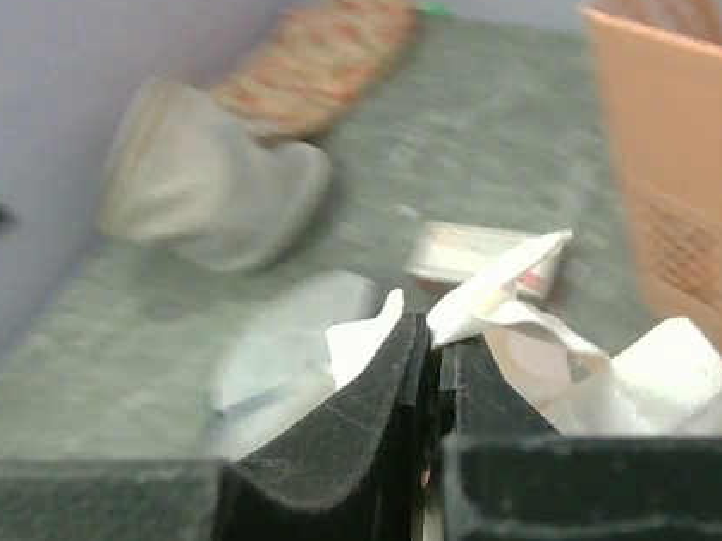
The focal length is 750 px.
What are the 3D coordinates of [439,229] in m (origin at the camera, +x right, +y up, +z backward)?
(0.067, 0.035, -0.625)

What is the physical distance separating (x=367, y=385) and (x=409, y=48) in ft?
2.588

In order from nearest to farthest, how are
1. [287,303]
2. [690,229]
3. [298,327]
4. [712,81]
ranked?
1. [712,81]
2. [690,229]
3. [298,327]
4. [287,303]

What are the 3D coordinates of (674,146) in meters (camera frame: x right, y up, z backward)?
(0.164, 0.065, -0.370)

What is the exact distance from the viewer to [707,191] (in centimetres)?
37.6

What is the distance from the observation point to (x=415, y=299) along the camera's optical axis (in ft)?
2.088

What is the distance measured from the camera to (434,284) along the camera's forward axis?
0.604 meters

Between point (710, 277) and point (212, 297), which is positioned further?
point (212, 297)

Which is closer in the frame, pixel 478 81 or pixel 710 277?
pixel 710 277

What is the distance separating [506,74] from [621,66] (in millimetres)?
417

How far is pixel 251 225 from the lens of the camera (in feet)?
2.235

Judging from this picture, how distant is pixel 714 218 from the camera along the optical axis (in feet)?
1.281

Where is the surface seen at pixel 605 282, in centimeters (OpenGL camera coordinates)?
(19.4, -1.0, -57.2)

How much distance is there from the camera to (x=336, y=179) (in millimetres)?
762

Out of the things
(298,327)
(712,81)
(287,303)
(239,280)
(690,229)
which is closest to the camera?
(712,81)

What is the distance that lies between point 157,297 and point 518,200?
36.2 centimetres

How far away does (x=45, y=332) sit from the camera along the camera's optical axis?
31.20 inches

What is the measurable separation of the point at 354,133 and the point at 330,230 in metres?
0.130

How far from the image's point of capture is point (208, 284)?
2.437 feet

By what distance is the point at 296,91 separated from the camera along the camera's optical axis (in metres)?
0.822

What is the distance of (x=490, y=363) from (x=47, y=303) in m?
0.784

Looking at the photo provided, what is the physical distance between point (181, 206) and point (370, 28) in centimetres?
31.7

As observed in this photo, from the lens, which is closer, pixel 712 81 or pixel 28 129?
pixel 712 81
